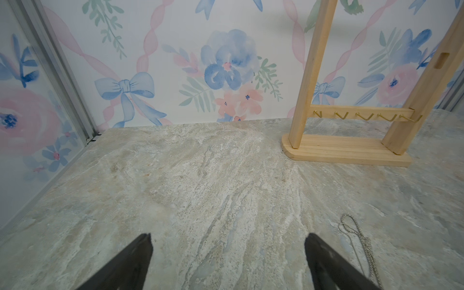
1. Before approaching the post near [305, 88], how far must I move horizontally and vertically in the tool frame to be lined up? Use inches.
Right 5.7 inches, then up 1.7 inches.
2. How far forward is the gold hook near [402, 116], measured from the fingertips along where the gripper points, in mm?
~235 millimetres.
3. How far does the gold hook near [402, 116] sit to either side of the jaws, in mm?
Right 327 millimetres.
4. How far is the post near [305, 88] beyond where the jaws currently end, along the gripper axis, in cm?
~25.6 centimetres.
